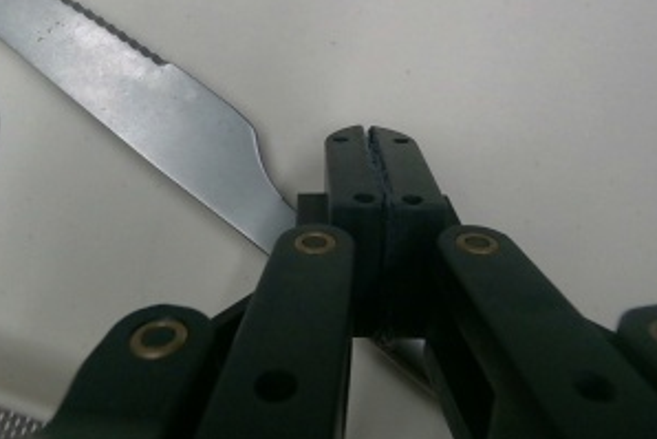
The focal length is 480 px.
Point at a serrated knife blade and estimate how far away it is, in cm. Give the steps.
Pixel: (186, 129)
Endpoints: (66, 91), (114, 29)
Span in the image = sqrt((114 - 66)**2 + (91 - 29)**2) = 78 px
Real span ~ 1.8 cm
Distance = focal length * real span / span in the image = 480 * 1.8 / 78 = 11.1 cm
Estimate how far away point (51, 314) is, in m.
0.104
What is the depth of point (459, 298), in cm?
6.7
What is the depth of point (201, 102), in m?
0.111
